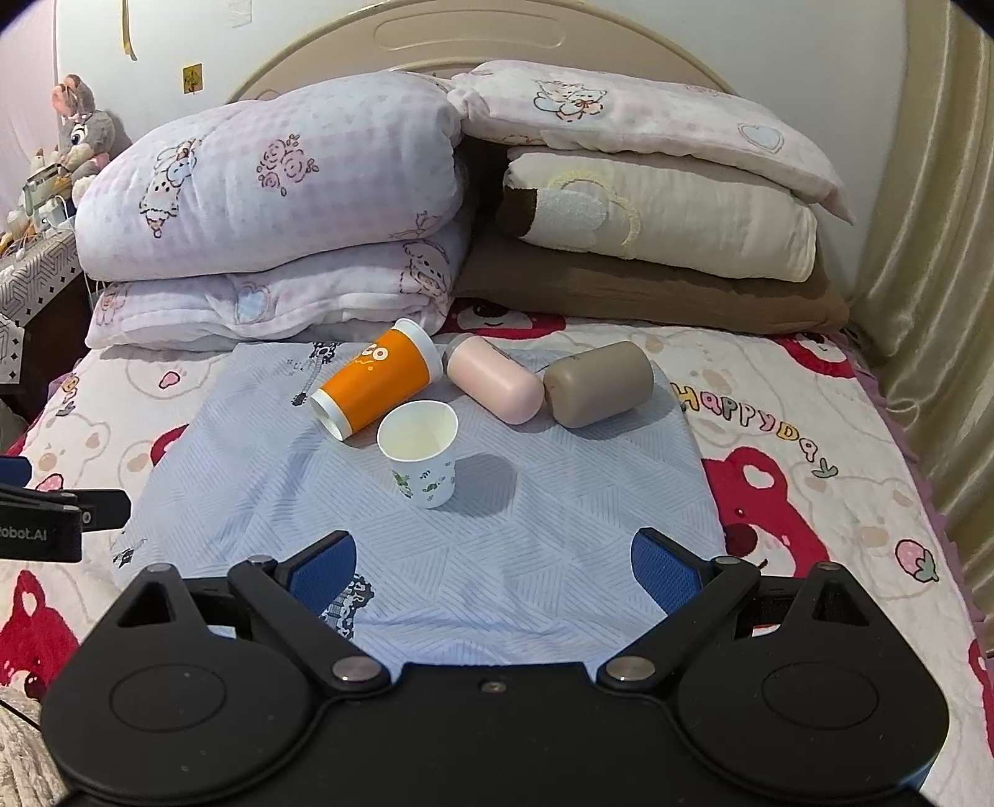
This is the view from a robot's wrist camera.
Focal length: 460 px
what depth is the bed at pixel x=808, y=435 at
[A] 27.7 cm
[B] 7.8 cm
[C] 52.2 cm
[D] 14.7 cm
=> C
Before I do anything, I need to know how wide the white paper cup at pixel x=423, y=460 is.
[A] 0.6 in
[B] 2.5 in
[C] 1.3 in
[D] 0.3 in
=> B
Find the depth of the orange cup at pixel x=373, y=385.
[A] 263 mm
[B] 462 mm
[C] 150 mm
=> B
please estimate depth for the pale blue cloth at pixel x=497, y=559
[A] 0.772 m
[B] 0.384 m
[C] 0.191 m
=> B
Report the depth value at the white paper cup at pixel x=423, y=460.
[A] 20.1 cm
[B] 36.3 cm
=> B
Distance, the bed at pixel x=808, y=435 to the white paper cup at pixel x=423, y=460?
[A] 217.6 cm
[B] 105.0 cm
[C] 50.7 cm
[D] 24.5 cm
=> C
